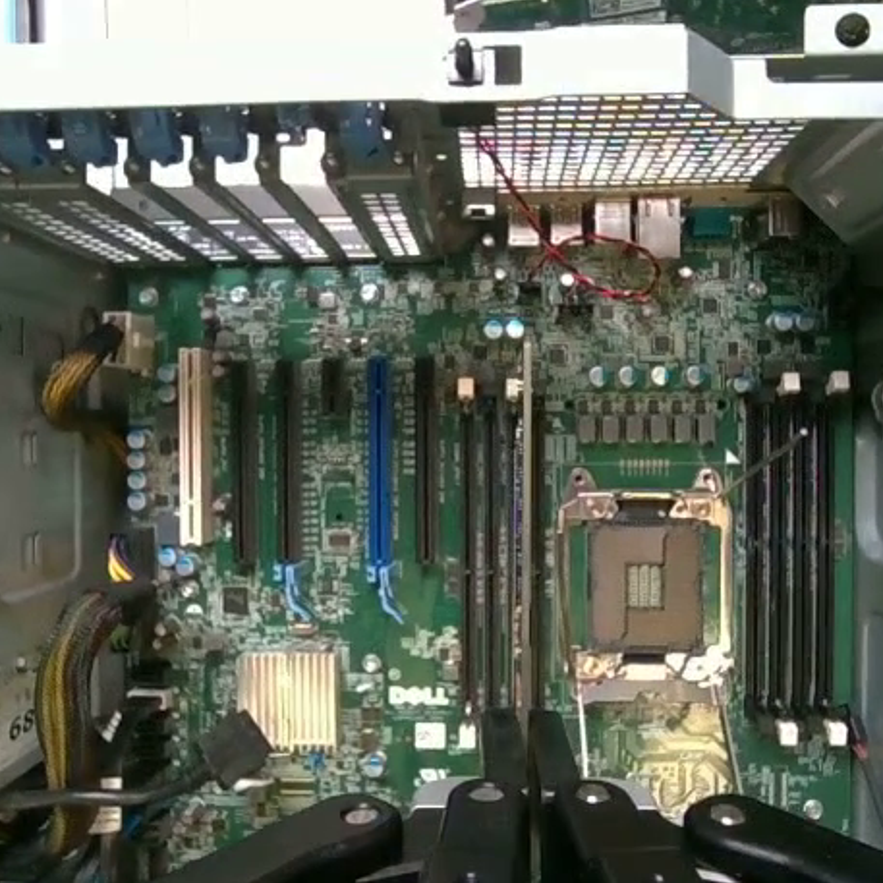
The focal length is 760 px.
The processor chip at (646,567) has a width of 0.049 metres.
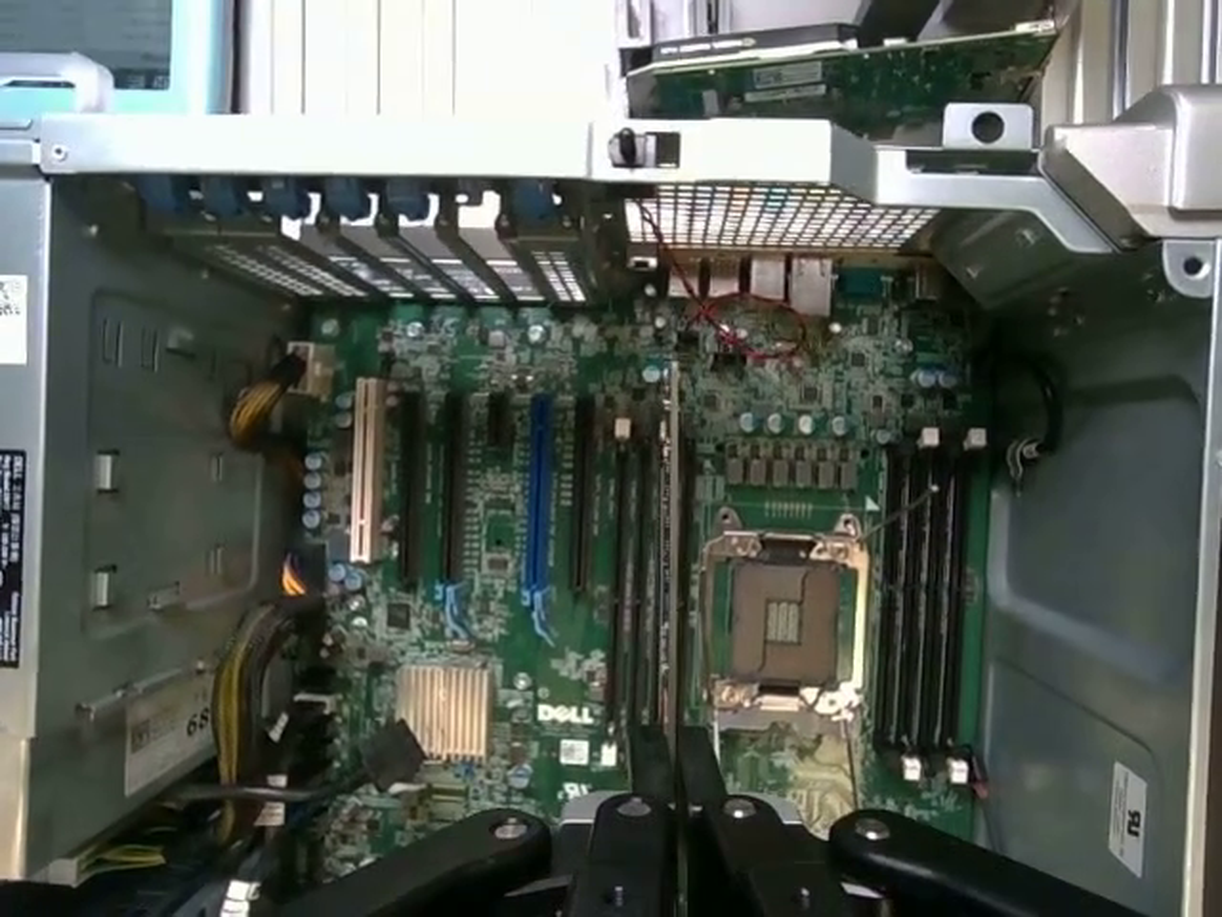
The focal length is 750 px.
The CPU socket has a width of 0.076 metres.
